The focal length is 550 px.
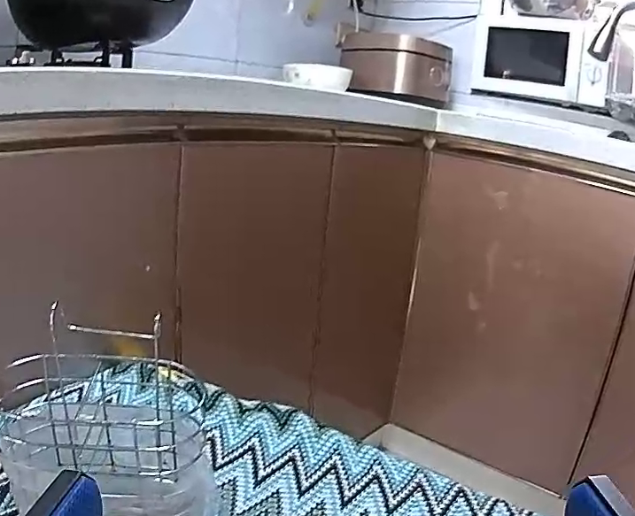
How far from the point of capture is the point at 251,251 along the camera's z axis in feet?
2.491

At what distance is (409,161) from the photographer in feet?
3.370

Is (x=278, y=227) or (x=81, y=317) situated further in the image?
(x=278, y=227)

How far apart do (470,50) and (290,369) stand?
3.784ft

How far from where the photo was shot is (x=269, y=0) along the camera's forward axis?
4.525 feet

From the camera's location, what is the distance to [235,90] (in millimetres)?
650

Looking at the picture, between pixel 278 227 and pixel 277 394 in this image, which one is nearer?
pixel 278 227

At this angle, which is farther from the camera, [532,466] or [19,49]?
[532,466]

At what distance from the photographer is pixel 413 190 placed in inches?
41.80

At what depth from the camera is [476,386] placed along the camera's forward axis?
1078 millimetres

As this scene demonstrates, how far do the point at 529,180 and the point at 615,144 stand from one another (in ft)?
0.594

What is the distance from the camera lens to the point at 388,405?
1212mm

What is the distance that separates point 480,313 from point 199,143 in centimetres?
67.0

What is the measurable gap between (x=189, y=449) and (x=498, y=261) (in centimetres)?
82.4

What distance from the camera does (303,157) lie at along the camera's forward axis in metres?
0.794

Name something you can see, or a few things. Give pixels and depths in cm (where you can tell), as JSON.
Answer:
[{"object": "pale counter", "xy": [57, 89], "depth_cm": 47.3}, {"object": "black wok", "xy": [101, 1], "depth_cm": 67.5}, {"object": "wire utensil holder", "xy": [110, 452]}, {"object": "microwave", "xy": [535, 58], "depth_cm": 138.9}]

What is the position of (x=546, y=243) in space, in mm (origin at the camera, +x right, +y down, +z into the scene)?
(421, -33, 948)

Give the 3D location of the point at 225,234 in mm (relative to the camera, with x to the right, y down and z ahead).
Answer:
(-120, -32, 712)
